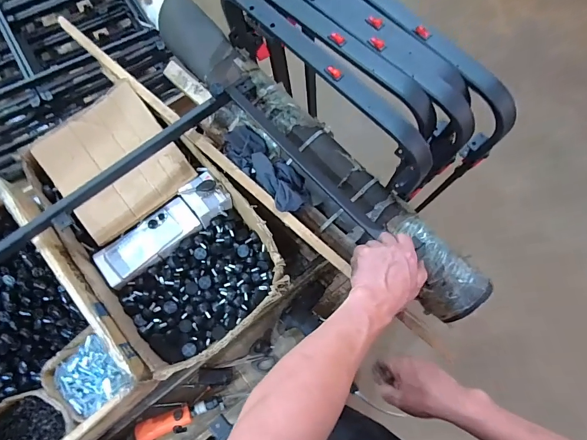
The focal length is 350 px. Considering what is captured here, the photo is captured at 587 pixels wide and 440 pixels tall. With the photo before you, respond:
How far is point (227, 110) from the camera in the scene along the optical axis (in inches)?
30.14

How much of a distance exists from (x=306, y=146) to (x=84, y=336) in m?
0.572

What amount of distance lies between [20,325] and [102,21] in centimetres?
150.7

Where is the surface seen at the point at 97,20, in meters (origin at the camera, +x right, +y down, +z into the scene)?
(-0.898, -0.907, 1.589)

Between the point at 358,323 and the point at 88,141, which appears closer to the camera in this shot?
the point at 358,323

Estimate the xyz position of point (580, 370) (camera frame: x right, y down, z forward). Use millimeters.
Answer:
(988, 525, 1263)

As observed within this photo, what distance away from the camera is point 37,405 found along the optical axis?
23.74 inches

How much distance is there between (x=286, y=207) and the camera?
2.153 ft

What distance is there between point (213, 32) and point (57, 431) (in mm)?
890

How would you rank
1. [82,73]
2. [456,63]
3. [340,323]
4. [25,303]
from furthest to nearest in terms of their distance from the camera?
[82,73]
[25,303]
[456,63]
[340,323]

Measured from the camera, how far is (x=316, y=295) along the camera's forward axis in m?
0.807

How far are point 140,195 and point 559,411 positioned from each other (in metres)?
1.608

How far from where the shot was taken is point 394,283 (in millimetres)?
498

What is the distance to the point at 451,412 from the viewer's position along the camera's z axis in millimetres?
471

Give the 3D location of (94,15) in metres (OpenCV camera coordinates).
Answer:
(-0.909, -0.927, 1.586)

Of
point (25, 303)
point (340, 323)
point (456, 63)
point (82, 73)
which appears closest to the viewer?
point (340, 323)

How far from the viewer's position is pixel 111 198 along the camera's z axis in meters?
0.710

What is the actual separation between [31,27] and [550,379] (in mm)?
2551

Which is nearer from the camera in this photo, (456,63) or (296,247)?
(456,63)

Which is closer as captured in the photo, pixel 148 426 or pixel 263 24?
pixel 263 24

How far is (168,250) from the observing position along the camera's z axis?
73.7cm

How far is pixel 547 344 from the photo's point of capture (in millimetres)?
1366

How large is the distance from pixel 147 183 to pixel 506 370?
1.558m
